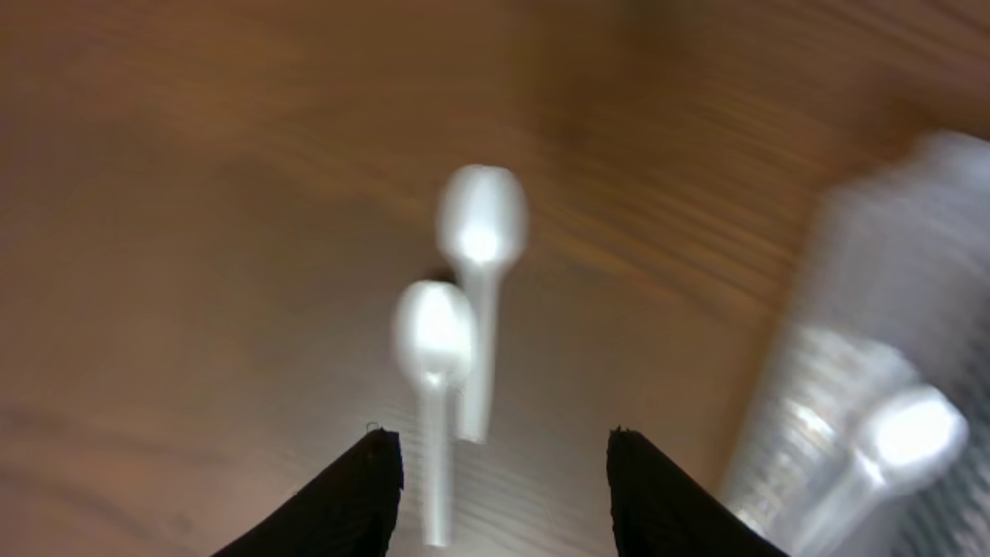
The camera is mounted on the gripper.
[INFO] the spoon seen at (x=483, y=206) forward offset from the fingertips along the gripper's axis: 0.222 metres
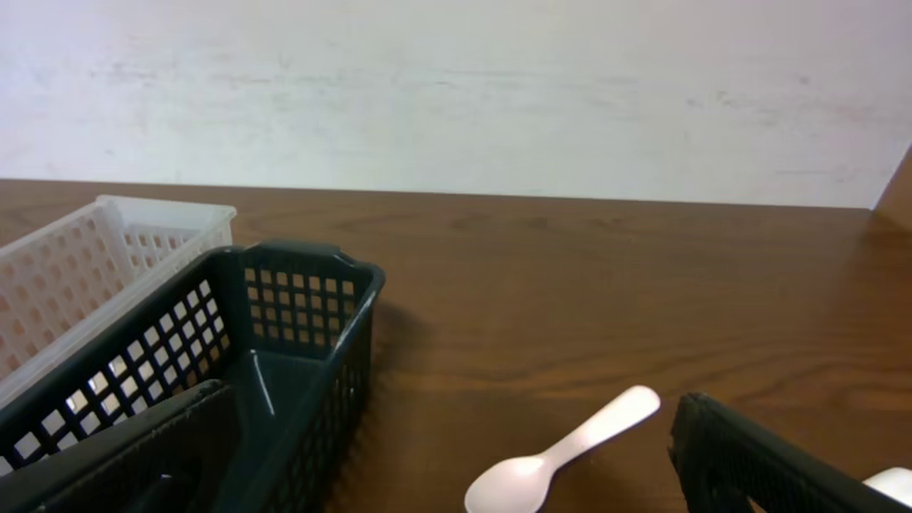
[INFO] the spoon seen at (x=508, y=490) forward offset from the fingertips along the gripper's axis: 0.107 metres
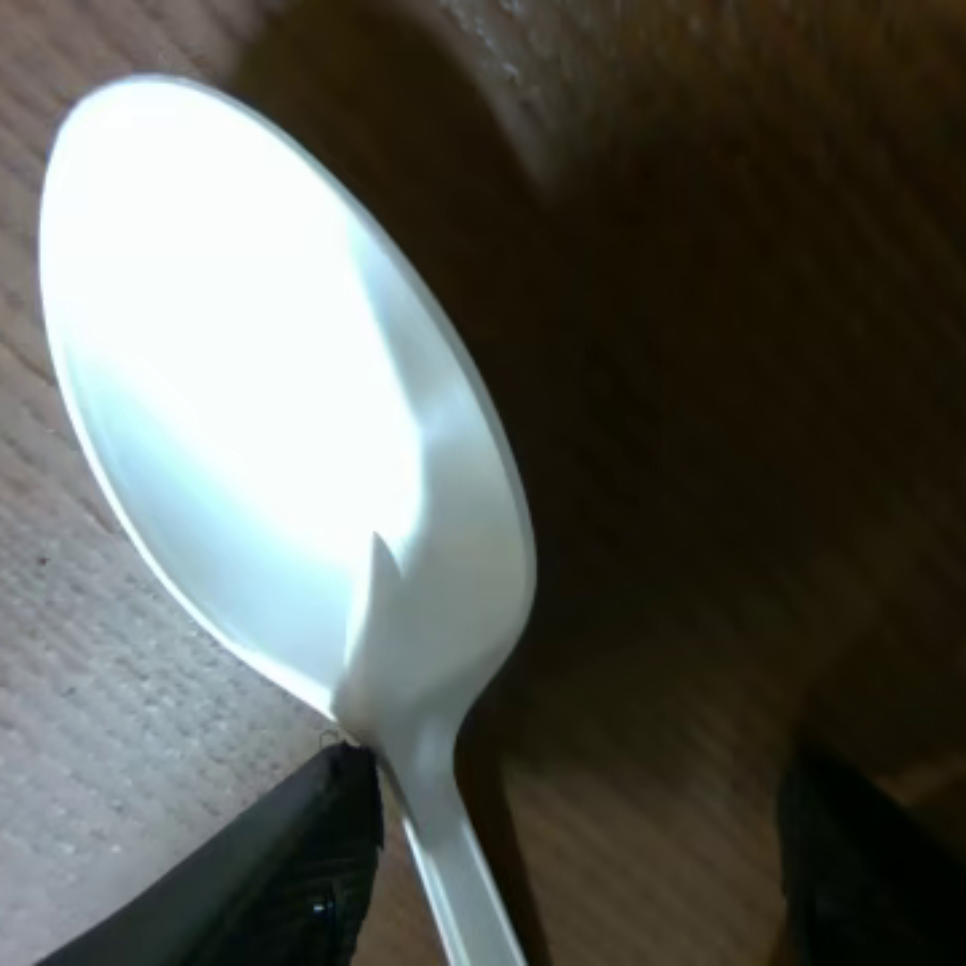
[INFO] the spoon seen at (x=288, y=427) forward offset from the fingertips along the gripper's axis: 0.006 metres
